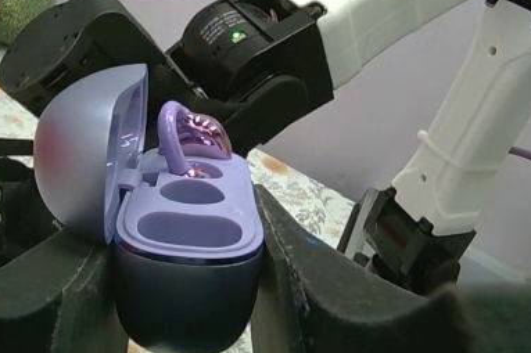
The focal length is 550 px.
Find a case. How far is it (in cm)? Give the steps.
Position in the image: (183, 234)
Opposite edges: (81, 81), (241, 333)
Span in the image = sqrt((241 - 81)^2 + (333 - 81)^2) = 299 px
True span: about 5.6 cm
Depth = focal length * true span / span in the image = 550 * 5.6 / 299 = 10.3 cm
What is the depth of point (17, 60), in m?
0.264
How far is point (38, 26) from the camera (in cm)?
27.1
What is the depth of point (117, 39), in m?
0.254
